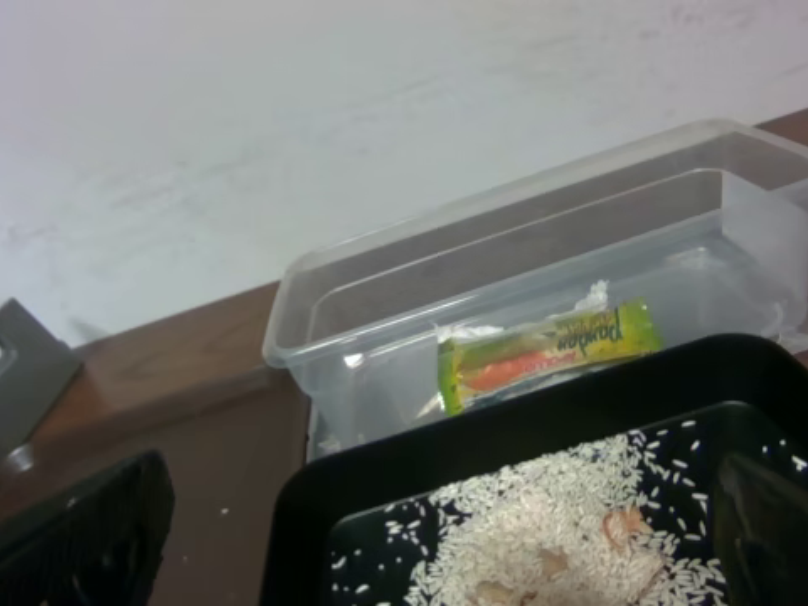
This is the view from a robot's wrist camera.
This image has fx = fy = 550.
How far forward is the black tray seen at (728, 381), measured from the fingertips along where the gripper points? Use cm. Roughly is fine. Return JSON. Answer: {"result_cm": 18}
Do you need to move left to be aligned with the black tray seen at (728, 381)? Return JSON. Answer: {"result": false}
